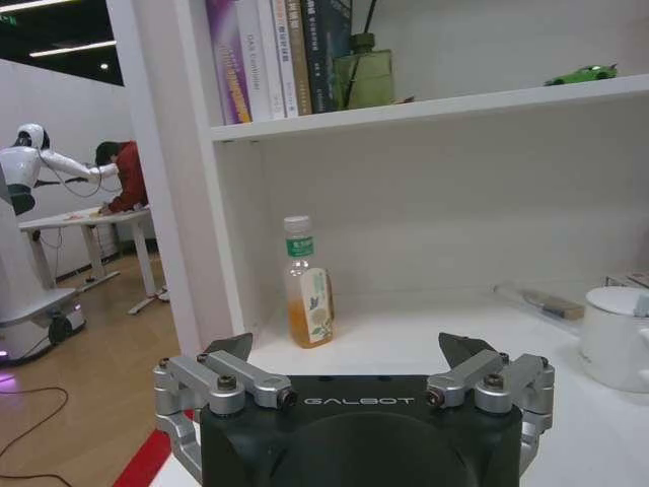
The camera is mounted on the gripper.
Comparing the spot at pixel (120, 310) and the spot at pixel (557, 289), the more distant object is the spot at pixel (120, 310).
Seen from the camera, the spot at pixel (590, 457) lies at a depth of 36.0 centimetres.
From where the picture was taken, the spot at pixel (460, 81) is about 70.6 centimetres away.
Measured in 3D, the distance from the spot at pixel (117, 155) to the spot at pixel (397, 300) is 295.1 centimetres.
